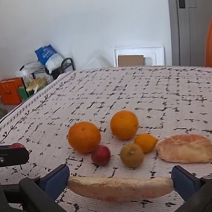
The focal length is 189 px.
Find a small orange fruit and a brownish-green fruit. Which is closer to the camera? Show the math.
Small orange fruit: at (145, 142), depth ~ 22.1 cm
Brownish-green fruit: at (132, 155), depth ~ 20.0 cm
Compare the depths: 20.0 < 22.1
Answer: brownish-green fruit
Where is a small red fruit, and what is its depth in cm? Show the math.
Location: (100, 155)
Edge pixels: (94, 164), (108, 148)
Apparent size = sqrt((108 - 94)**2 + (164 - 148)**2) = 21 px
Physical size ~ 2.5 cm
Distance = focal length * physical size / apparent size = 189 * 2.5 / 21 = 22.5 cm
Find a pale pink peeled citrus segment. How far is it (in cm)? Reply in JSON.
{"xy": [121, 190], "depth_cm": 12.0}
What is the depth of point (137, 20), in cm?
149.3
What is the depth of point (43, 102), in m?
0.398
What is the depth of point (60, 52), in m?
1.859
